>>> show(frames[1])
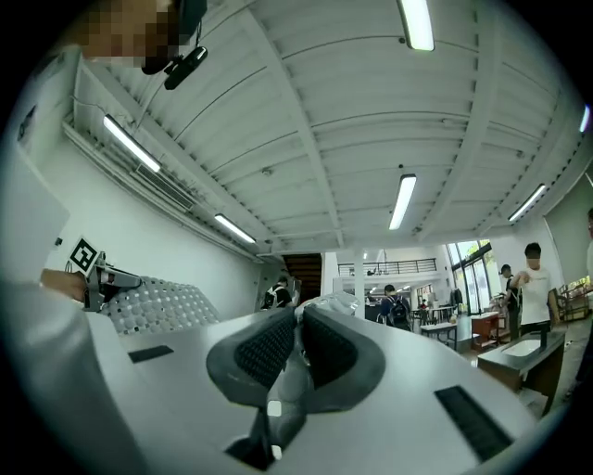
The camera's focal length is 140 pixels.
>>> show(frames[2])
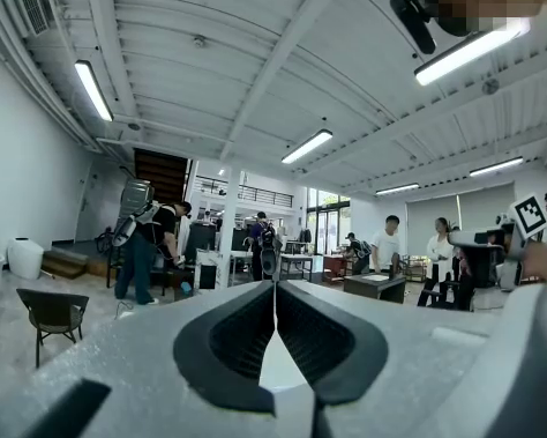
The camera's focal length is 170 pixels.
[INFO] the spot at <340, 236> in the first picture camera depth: 2.92 m
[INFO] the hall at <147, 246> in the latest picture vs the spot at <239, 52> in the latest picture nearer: The spot at <239, 52> in the latest picture
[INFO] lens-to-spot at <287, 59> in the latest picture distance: 1.28 m
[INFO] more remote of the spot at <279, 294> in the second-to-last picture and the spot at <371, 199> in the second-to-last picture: The spot at <279, 294> in the second-to-last picture
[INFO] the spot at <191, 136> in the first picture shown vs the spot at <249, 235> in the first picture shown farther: The spot at <249, 235> in the first picture shown
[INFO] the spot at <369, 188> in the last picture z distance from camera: 4.27 m
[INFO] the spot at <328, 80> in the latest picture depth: 1.47 m
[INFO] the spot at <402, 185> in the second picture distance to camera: 3.63 m
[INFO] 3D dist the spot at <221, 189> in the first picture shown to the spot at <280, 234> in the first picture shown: 1.57 m
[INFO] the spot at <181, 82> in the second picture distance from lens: 1.58 m
